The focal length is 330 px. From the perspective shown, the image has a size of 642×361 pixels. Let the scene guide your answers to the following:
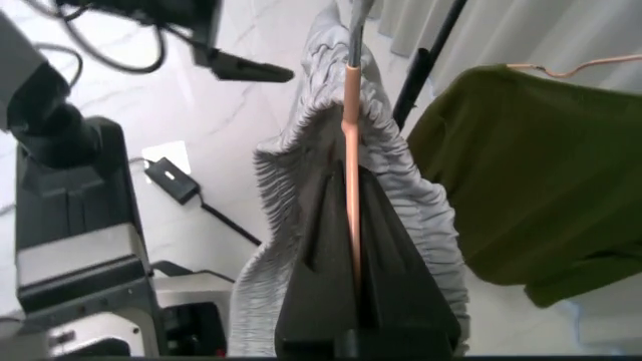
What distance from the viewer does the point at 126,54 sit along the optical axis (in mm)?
1560

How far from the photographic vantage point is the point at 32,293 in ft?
1.32

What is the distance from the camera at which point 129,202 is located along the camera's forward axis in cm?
49.1

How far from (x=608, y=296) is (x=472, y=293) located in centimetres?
40.4

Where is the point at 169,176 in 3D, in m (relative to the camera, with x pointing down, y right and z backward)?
(-0.008, -0.587, -1.252)

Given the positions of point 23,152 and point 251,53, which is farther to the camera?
point 251,53

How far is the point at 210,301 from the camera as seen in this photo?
2.792 ft

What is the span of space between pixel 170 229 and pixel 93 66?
93.0 centimetres

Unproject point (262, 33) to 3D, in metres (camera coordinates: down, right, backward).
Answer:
(-0.807, -0.319, -1.786)

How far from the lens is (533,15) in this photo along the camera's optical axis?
1058 millimetres

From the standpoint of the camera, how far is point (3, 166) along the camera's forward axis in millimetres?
1227

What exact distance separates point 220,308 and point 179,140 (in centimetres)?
79.7

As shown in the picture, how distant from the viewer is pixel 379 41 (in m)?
1.84

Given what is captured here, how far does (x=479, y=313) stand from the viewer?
1137 mm

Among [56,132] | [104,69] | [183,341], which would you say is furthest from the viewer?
[104,69]

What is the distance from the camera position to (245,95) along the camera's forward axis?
1548 mm

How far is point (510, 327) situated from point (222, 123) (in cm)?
138.5

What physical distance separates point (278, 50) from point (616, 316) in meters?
1.78

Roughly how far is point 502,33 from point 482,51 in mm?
133

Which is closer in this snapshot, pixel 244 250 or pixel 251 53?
pixel 244 250

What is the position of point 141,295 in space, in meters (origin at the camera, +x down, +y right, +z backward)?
(0.163, -0.249, -0.447)

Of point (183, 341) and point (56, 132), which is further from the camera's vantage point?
point (183, 341)

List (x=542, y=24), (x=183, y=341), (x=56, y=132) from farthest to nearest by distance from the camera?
(x=542, y=24) → (x=183, y=341) → (x=56, y=132)
